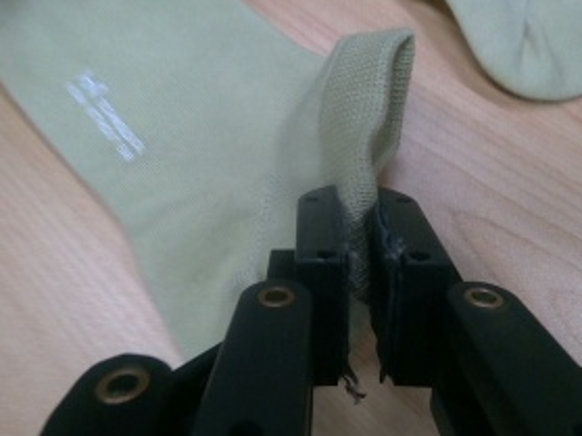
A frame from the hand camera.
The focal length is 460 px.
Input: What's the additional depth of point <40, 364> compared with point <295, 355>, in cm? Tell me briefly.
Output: Close to 6.1 cm.
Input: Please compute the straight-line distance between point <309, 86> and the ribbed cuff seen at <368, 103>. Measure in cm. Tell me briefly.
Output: About 4.3 cm, straight-line.
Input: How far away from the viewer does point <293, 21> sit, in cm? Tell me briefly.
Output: About 14.9 cm.
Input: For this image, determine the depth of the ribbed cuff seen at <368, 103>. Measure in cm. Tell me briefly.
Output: Looks like 8.7 cm.
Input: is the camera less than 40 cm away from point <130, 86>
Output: Yes.
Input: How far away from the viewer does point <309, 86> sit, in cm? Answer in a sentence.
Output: It's roughly 12.6 cm from the lens.
